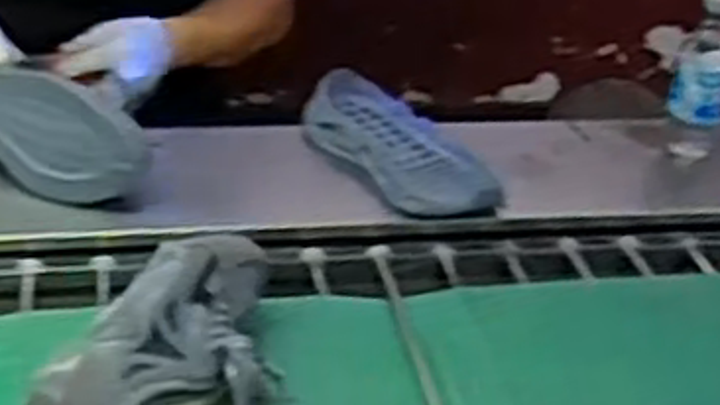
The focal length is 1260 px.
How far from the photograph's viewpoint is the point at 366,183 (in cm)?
136.9

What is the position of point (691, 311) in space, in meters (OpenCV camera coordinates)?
(0.349, 0.115, 1.319)

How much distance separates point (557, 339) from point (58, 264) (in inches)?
19.56

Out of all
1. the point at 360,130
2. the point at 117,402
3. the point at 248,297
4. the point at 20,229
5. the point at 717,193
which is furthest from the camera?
the point at 717,193

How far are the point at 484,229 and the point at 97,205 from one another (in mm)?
413

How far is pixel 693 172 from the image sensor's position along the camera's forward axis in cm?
152.9

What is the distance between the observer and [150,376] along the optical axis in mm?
998

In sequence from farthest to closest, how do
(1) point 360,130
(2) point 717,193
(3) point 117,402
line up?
(2) point 717,193 > (1) point 360,130 > (3) point 117,402

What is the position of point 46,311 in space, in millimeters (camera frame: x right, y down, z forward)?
(-287, 100, 1170)

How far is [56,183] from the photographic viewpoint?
1.271 meters

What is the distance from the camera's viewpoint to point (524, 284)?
1308mm

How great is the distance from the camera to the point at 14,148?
1303 millimetres

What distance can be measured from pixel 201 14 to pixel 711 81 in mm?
640

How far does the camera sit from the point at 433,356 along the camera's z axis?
116.8 cm

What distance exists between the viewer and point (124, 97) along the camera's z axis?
140.2 centimetres

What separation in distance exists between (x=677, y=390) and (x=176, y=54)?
0.750m

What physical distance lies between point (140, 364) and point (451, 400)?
280 millimetres

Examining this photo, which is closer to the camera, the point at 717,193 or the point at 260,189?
the point at 260,189

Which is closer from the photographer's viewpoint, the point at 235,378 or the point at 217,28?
the point at 235,378

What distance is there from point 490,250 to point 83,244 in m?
0.422

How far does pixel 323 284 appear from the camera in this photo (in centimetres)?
126.4

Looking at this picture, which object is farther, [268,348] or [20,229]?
[20,229]

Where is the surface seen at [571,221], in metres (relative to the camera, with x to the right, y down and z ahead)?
(0.237, 0.021, 1.402)
